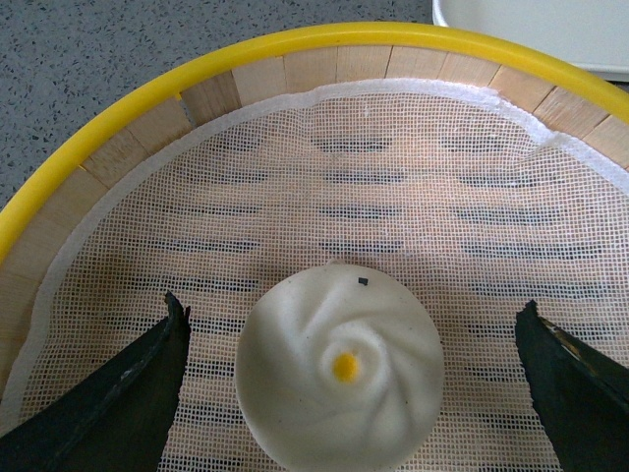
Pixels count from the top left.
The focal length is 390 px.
Question: How distant is the bun from the gripper fingertips, in cm?
Answer: The straight-line distance between the gripper tips and the bun is 1.7 cm.

